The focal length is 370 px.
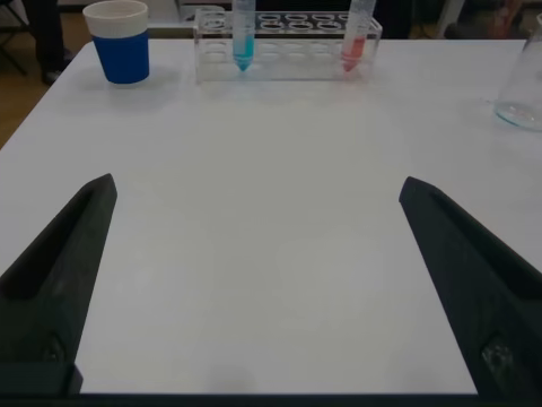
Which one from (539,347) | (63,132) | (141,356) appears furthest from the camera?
(63,132)

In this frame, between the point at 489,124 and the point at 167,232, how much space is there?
15.38 inches

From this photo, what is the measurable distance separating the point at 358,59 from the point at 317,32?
0.066 metres

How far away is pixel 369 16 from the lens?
46.7cm

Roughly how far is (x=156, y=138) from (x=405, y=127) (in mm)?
282

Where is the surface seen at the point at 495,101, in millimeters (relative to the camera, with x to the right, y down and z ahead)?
(283, -130, 495)

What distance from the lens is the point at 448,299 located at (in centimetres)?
10.7

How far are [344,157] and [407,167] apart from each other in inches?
2.37

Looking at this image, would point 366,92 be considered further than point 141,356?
Yes

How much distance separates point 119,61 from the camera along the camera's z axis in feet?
1.418

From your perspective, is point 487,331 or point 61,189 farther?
point 61,189

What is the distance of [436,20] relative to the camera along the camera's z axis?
3091 millimetres

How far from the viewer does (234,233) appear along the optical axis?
0.293 meters

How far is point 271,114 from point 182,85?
0.450ft

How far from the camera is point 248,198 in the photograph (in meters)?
0.325

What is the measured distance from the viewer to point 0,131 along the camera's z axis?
1.573 meters

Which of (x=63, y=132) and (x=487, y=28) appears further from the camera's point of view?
(x=487, y=28)

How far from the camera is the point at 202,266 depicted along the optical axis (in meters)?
0.266

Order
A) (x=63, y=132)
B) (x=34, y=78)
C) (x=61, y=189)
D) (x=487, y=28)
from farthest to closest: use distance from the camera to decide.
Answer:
(x=34, y=78), (x=487, y=28), (x=63, y=132), (x=61, y=189)

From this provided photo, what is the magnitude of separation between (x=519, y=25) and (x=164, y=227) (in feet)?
12.061

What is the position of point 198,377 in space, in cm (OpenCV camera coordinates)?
(-4.3, 10.1, 20.9)

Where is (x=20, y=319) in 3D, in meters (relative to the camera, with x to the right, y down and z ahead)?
(-0.051, 0.024, 0.069)

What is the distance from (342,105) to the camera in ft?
1.518
